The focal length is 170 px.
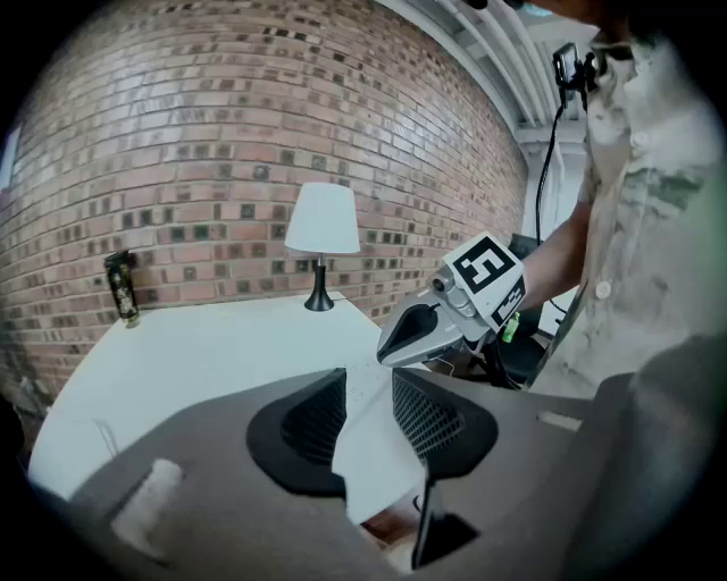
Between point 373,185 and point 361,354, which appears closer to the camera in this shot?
point 361,354

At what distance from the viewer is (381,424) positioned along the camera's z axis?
0.206m

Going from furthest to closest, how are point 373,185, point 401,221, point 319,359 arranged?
point 401,221 → point 373,185 → point 319,359

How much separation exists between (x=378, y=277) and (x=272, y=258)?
0.442m

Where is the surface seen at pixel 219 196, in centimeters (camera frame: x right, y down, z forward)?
(-41.2, -26.0, 37.0)

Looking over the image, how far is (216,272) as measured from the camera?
0.431 metres

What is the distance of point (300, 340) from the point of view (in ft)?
1.207

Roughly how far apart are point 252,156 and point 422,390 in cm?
63.4

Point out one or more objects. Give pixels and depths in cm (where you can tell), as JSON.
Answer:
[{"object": "lamp", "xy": [320, 238], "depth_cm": 40.0}, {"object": "small dark bottle", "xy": [119, 288]}]

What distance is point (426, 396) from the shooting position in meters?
0.065

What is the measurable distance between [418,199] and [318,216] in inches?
21.38

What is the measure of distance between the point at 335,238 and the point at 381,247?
0.333 m

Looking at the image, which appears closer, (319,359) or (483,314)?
(483,314)

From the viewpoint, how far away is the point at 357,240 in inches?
18.81

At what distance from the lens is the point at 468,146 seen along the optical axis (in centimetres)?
77.7

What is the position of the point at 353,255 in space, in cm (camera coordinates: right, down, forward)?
(-4.0, -12.4, 66.1)

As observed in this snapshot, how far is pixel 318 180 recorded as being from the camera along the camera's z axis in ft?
1.635

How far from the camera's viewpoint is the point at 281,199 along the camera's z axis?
46.3cm
